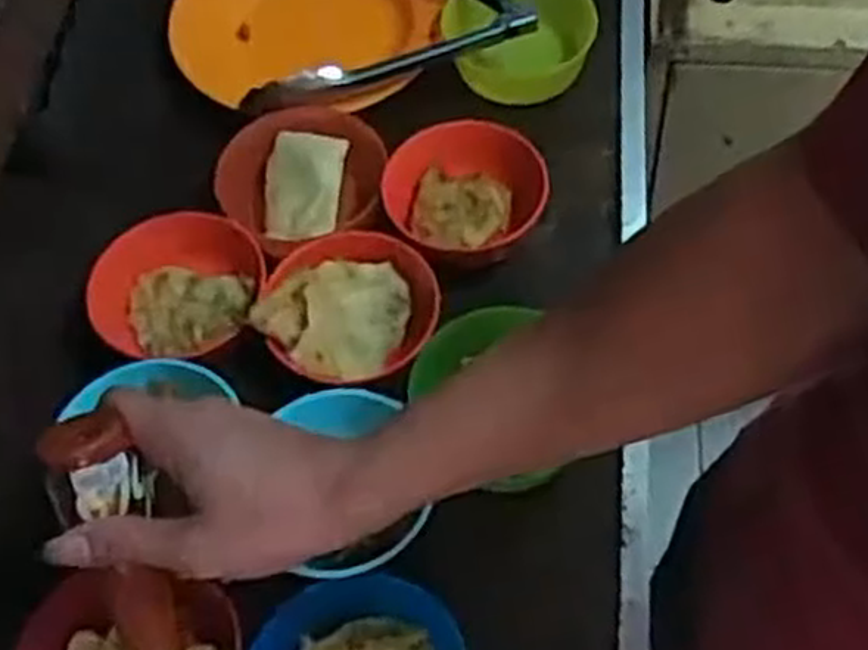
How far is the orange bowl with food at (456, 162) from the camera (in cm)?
75.9
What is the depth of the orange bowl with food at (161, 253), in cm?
71.7
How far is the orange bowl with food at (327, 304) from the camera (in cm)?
70.5
